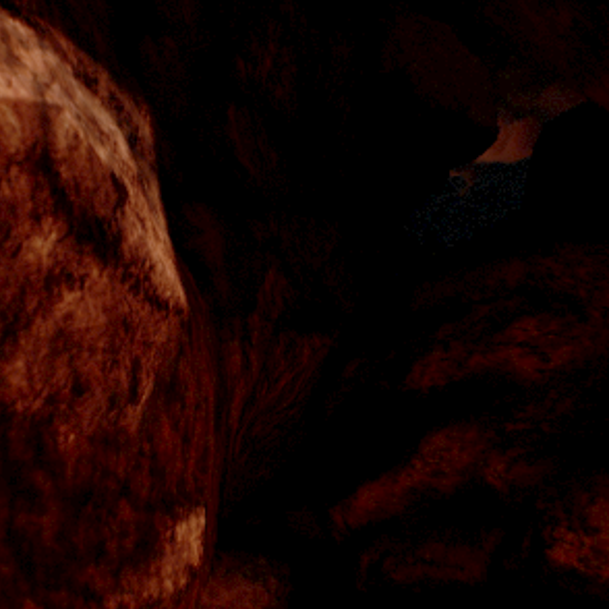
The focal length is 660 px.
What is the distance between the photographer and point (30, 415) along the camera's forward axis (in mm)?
3361

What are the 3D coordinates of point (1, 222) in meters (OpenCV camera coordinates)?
(-1.51, -0.38, 3.31)

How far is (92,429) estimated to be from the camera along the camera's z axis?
3753 mm

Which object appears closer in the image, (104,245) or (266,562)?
(104,245)

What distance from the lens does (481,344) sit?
7.73 meters

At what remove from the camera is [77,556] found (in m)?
3.77

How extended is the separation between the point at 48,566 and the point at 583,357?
19.0 ft

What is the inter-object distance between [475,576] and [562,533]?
1597 millimetres

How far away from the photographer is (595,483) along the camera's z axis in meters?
6.22

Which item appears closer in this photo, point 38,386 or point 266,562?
point 38,386

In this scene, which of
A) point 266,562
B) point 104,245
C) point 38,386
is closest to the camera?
point 38,386

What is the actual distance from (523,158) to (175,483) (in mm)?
20313

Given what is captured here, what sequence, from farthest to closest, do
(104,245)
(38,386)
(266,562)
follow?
(266,562) > (104,245) > (38,386)

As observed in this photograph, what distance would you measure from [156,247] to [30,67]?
1.34 metres

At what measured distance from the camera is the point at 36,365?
11.2 ft

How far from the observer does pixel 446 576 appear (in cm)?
763

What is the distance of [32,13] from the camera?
4.28 metres

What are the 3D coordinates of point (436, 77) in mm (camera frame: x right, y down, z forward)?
(2539, -4309, 14109)

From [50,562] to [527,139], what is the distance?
72.7 feet

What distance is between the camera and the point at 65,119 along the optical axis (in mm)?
3902

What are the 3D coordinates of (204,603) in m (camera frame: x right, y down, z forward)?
(-1.55, 4.62, 9.51)

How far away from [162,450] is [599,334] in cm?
494
